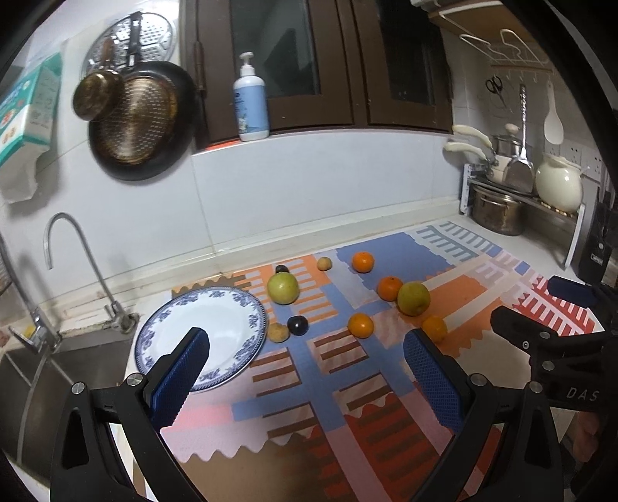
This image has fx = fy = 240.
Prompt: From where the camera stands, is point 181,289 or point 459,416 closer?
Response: point 459,416

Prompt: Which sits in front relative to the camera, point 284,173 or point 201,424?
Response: point 201,424

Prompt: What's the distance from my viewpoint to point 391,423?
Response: 7.3 inches

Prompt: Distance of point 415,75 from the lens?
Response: 18.5 inches

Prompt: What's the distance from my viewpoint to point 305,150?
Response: 16.7 inches

